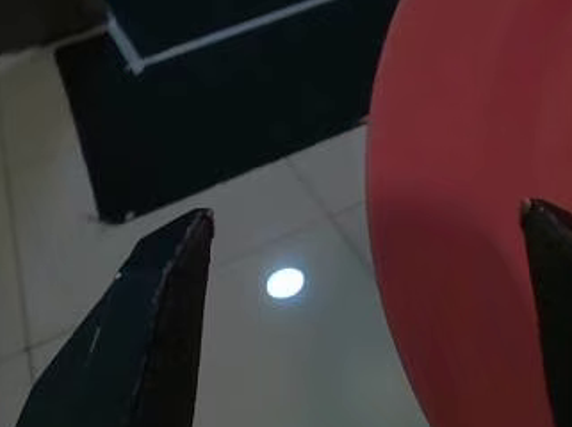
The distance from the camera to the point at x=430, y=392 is 12.5 centimetres.
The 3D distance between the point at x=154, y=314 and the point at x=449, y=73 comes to 8.4 centimetres.
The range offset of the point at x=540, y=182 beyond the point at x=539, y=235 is 3.6 centimetres.
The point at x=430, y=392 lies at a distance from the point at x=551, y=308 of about 3.2 centimetres.
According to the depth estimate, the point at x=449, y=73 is 14.2 centimetres from the camera.
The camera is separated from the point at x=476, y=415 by 12.1 centimetres.
